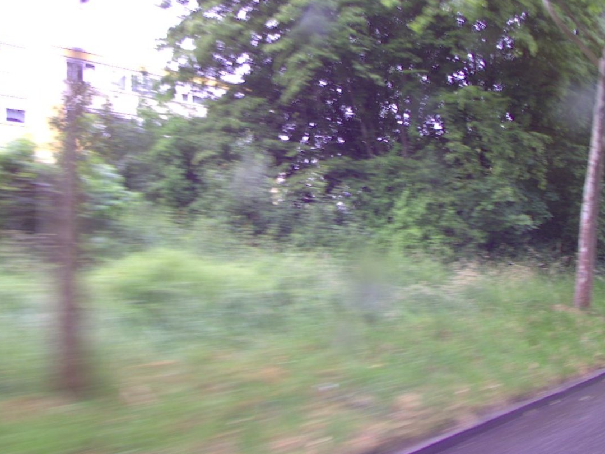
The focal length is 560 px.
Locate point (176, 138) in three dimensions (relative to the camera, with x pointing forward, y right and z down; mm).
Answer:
(18386, -4170, -2801)

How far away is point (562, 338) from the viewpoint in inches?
312

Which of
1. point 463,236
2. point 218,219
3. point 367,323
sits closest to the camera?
point 367,323

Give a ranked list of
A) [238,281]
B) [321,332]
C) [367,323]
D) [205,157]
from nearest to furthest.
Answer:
[367,323] < [321,332] < [238,281] < [205,157]

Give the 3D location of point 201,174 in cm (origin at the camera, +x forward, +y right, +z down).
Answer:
(1721, -311, -157)

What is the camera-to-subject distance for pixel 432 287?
34.7ft

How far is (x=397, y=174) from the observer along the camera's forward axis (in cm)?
1765

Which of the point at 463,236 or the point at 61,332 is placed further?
the point at 463,236

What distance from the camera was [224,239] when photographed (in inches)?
487

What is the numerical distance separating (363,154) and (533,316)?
1198 centimetres

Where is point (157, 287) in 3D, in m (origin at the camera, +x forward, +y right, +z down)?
(7.22, -1.90, 0.76)

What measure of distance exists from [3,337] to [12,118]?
33.8 metres

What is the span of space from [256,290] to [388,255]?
21.1 feet

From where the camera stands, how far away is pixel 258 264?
29.7 feet

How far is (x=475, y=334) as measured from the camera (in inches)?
315

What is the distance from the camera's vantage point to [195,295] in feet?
24.6

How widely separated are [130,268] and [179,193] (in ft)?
35.4

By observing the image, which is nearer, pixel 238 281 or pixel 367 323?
pixel 367 323

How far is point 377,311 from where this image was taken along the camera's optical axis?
28.2 feet

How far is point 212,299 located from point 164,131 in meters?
12.8

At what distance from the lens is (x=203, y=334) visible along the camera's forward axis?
21.6ft

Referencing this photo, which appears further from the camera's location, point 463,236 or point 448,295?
point 463,236

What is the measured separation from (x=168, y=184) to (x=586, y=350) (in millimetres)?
12233
